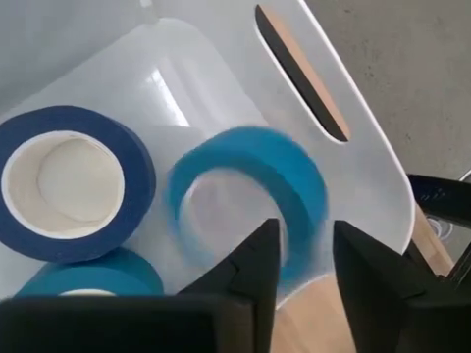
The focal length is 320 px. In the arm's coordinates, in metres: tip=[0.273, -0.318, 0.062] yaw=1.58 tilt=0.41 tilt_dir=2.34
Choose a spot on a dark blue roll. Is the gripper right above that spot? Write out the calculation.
Dark blue roll: at (61, 181)
Spot straight below the gripper: (273, 210)
Gap right in the picture ~ -0.094 m
Gap up in the picture ~ 0.013 m
Picture right, in the arm's axes = (cos(yaw), sin(yaw)) = (cos(1.58), sin(1.58)) = (-0.009, 1.000)
Picture up, in the arm's axes = (-sin(yaw), cos(yaw)) = (-1.000, -0.009)
Move = gap right * picture right + gap up * picture up = -0.094 * (-0.009, 1.000) + 0.013 * (-1.000, -0.009) = (-0.012, -0.094) m
Target = tip + move = (0.273, -0.318) + (-0.012, -0.094) = (0.261, -0.412) m
Distance to move = sqrt((-0.012)**2 + (-0.094)**2) = 0.095 m
Lined up (within 0.02 m)? 0.095 >= 0.02, so no
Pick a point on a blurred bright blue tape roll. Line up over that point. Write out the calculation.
Blurred bright blue tape roll: at (247, 200)
Spot straight below the gripper: (273, 210)
Gap right in the picture ~ -0.012 m
Gap up in the picture ~ 0.005 m
Picture right, in the arm's axes = (cos(yaw), sin(yaw)) = (cos(1.58), sin(1.58)) = (-0.009, 1.000)
Picture up, in the arm's axes = (-sin(yaw), cos(yaw)) = (-1.000, -0.009)
Move = gap right * picture right + gap up * picture up = -0.012 * (-0.009, 1.000) + 0.005 * (-1.000, -0.009) = (-0.005, -0.012) m
Target = tip + move = (0.273, -0.318) + (-0.005, -0.012) = (0.268, -0.330) m
Distance to move = sqrt((-0.005)**2 + (-0.012)**2) = 0.013 m
Lined up before moving (within 0.02 m)? 0.013 < 0.02, so yes
